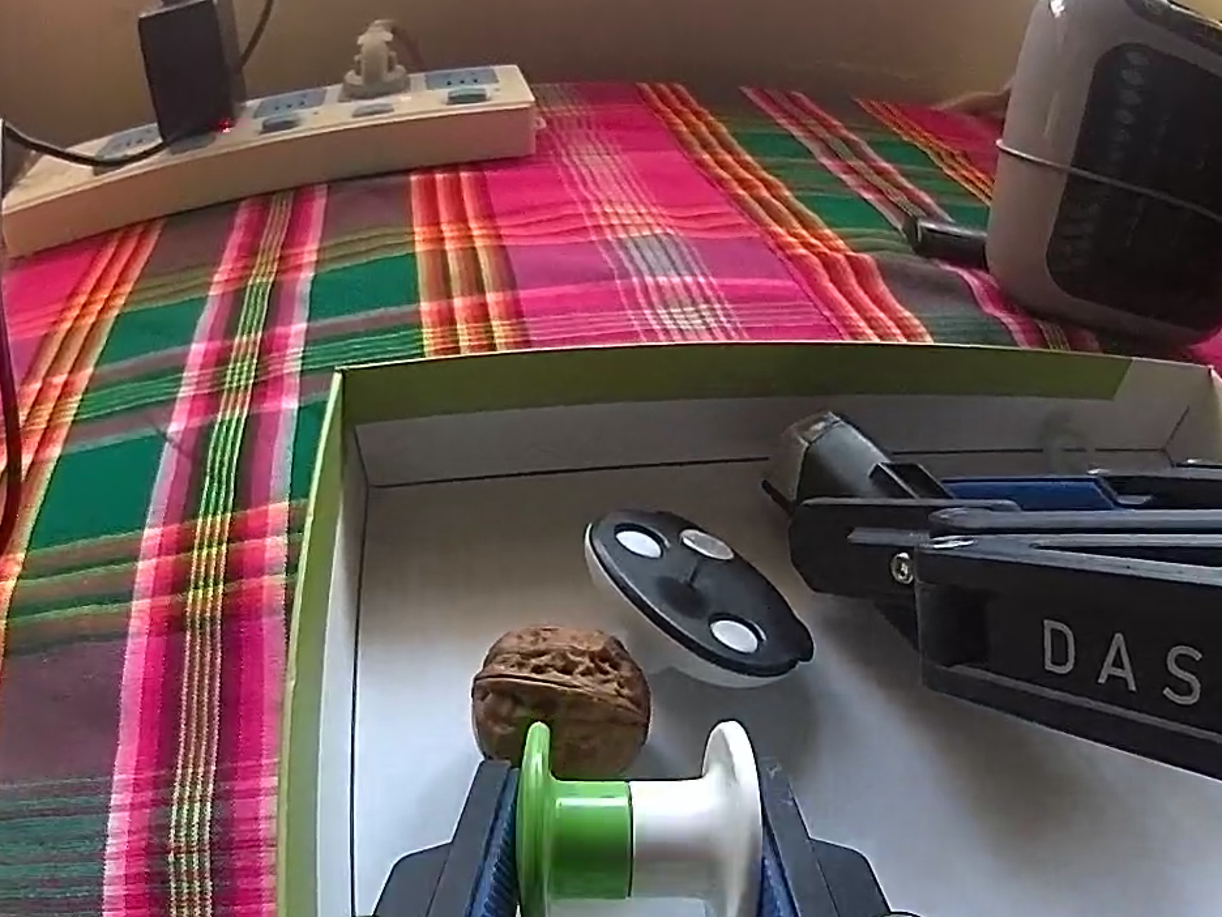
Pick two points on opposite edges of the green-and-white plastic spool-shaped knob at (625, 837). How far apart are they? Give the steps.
Real span ≈ 3.1 cm
Opposite edges: (516, 838), (761, 837)
Apparent span = √((761 − 516)² + (838 − 837)²) = 245 px
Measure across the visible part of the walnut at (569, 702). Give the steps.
Real span ≈ 2.9 cm
Opposite edges: (471, 691), (649, 711)
Apparent span = √((649 − 471)² + (711 − 691)²) = 179 px
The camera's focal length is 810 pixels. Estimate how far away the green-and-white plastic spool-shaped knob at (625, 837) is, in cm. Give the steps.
Depth = focal length × real span ÷ apparent span = 810 × 3.1 ÷ 245 = 10.2 cm
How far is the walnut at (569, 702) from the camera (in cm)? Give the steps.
Depth = focal length × real span ÷ apparent span = 810 × 2.9 ÷ 179 = 13.1 cm
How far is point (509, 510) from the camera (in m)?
0.18
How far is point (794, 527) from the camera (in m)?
0.16
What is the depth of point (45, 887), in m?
0.12
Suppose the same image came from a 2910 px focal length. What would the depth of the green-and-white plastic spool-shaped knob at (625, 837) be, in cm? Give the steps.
Depth = focal length × real span ÷ apparent span = 2910 × 3.1 ÷ 245 = 36.8 cm
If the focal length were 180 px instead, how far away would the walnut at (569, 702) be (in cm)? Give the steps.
Depth = focal length × real span ÷ apparent span = 180 × 2.9 ÷ 179 = 2.9 cm
